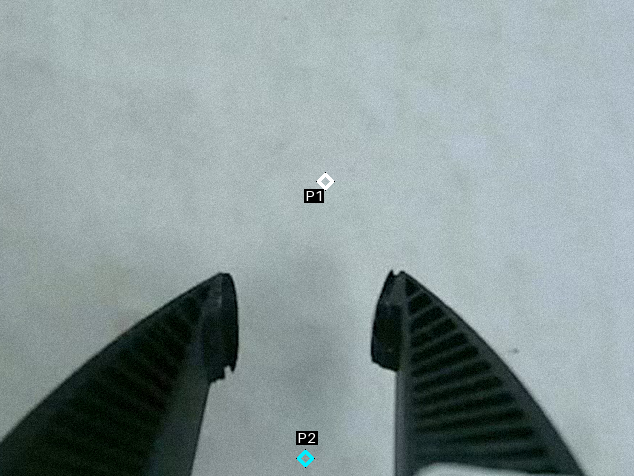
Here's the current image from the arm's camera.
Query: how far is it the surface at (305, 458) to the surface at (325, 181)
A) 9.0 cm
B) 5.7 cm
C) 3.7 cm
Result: A)
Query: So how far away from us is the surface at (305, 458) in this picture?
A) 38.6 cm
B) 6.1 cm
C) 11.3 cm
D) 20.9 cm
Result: D)
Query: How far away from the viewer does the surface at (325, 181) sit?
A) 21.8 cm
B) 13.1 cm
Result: A)
